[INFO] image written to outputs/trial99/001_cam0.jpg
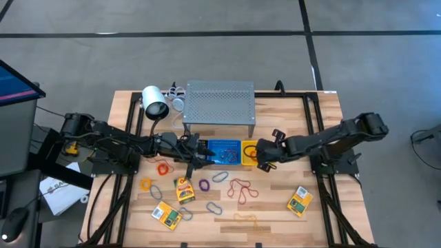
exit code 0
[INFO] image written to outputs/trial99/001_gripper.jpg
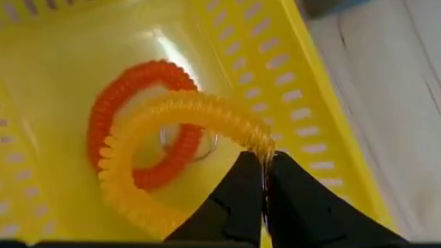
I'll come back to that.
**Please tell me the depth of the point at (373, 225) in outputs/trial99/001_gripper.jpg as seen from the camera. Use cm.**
6.5 cm.

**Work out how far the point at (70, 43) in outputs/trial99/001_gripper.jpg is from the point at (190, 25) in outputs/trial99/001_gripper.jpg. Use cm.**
5.2 cm.

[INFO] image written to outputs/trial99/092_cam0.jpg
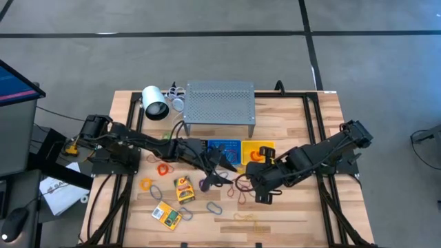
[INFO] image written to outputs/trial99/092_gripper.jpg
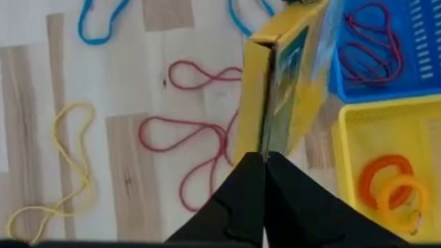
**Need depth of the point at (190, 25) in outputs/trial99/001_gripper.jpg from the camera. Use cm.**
16.8 cm.

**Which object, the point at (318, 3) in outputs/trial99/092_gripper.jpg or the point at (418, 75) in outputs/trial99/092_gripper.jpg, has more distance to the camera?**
The point at (418, 75) in outputs/trial99/092_gripper.jpg.

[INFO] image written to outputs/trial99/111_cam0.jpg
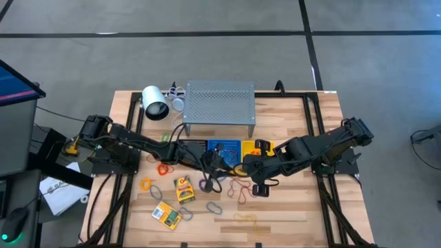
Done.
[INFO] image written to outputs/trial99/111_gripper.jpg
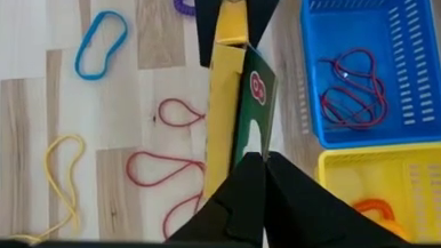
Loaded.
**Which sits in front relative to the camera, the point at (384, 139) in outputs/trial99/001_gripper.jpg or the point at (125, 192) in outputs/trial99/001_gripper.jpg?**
The point at (125, 192) in outputs/trial99/001_gripper.jpg.

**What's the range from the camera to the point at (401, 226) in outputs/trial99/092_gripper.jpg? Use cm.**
33.1 cm.

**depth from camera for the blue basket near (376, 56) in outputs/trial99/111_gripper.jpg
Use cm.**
36.9 cm.

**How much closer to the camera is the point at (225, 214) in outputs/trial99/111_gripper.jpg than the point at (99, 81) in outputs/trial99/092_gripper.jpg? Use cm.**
26.7 cm.

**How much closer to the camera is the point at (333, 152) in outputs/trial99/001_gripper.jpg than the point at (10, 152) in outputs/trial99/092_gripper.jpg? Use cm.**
19.9 cm.

